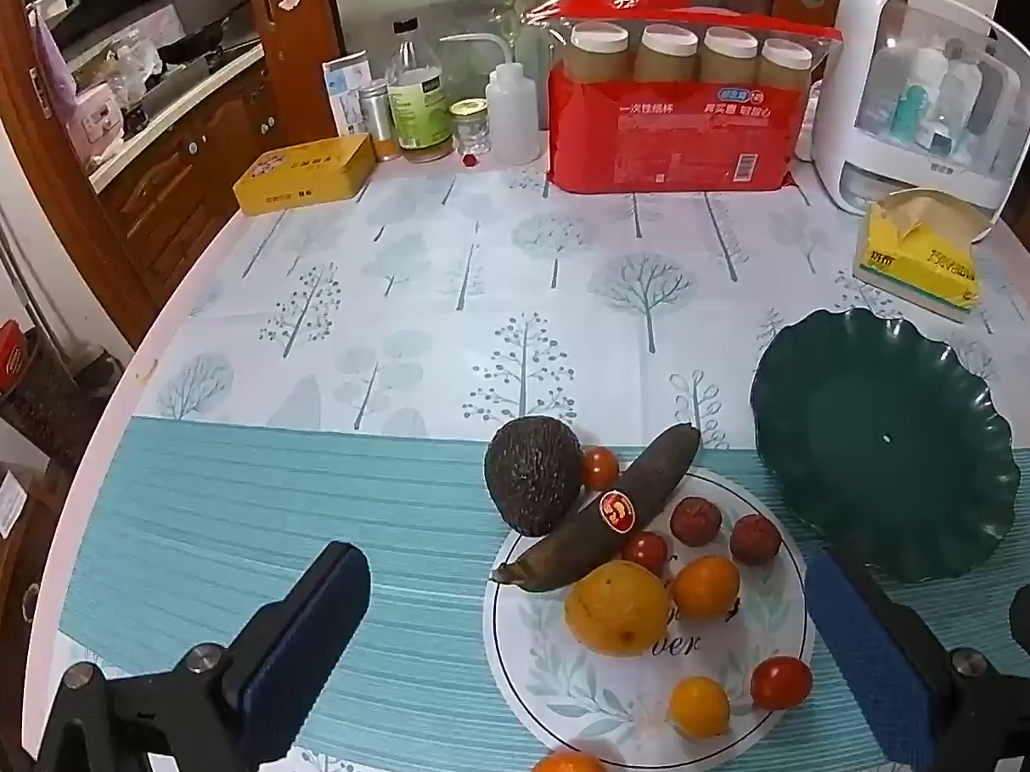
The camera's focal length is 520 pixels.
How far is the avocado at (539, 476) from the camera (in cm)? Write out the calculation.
Real span ≈ 5.5 cm
Opposite edges: (485, 476), (581, 476)
Apparent span = 581 - 485 = 96 px
Depth = focal length · real span / apparent span = 520 · 5.5 / 96 = 29.8 cm
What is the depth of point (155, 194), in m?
1.000
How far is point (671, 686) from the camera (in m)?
0.262
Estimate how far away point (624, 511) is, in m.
0.296
